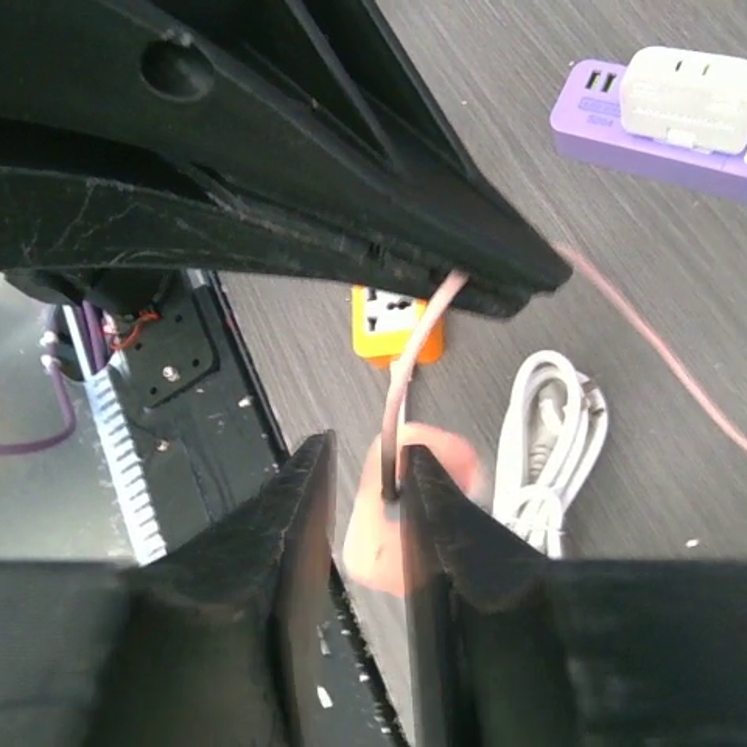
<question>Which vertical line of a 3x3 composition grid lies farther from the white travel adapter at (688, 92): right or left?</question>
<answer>left</answer>
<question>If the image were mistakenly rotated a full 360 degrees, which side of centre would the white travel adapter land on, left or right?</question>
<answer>right</answer>
